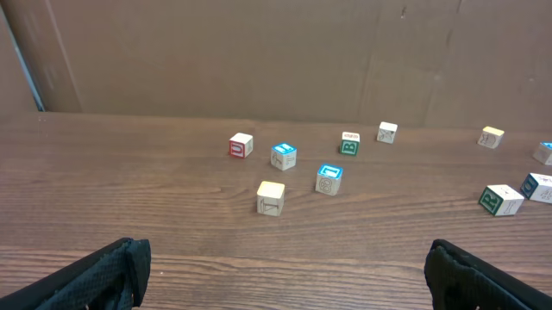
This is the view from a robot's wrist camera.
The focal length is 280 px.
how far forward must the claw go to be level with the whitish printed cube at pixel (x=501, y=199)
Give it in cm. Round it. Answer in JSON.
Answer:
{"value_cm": 23}
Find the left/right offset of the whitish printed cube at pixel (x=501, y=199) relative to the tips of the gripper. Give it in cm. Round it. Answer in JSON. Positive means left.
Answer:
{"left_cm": -29}
